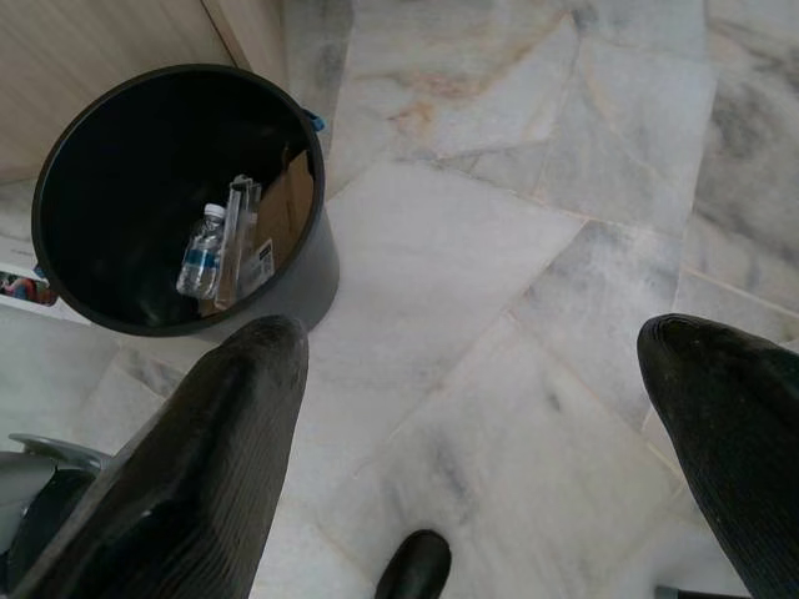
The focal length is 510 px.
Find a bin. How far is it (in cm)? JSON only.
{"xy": [75, 150], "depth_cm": 51.8}
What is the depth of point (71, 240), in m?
0.526
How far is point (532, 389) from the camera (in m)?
0.673
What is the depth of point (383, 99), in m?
0.813
